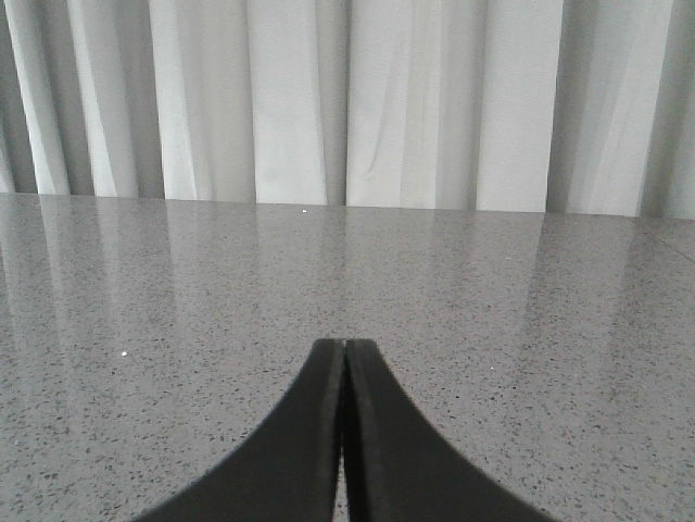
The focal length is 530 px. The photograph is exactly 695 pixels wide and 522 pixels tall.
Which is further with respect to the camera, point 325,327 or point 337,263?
point 337,263

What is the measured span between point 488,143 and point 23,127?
65.0 cm

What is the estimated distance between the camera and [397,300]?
0.468 metres

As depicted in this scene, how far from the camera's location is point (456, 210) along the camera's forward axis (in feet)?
2.438

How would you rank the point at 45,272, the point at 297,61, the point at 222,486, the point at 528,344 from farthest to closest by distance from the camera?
1. the point at 297,61
2. the point at 45,272
3. the point at 528,344
4. the point at 222,486

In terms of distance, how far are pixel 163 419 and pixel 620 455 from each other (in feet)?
0.838

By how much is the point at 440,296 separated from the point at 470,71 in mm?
350

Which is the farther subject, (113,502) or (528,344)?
(528,344)

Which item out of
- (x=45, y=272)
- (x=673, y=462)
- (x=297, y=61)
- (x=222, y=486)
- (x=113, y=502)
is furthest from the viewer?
(x=297, y=61)

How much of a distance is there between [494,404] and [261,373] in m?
0.151

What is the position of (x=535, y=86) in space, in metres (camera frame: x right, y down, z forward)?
(0.240, -0.202, 0.674)

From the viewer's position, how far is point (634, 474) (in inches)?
10.95

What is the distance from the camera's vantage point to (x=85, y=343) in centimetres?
39.2

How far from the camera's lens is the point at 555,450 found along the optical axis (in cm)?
29.4

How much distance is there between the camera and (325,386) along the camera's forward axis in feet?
0.297

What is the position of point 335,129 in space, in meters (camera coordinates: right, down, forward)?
(-0.012, -0.164, 0.740)

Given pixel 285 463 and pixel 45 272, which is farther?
pixel 45 272

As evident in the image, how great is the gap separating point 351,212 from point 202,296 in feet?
0.988

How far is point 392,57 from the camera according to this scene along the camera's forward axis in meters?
0.675

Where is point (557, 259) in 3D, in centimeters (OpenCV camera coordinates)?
(22.9, 1.2, 57.5)

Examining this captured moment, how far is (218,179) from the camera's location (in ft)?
2.587

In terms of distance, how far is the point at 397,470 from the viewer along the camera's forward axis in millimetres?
68

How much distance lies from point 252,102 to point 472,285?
41.0 cm
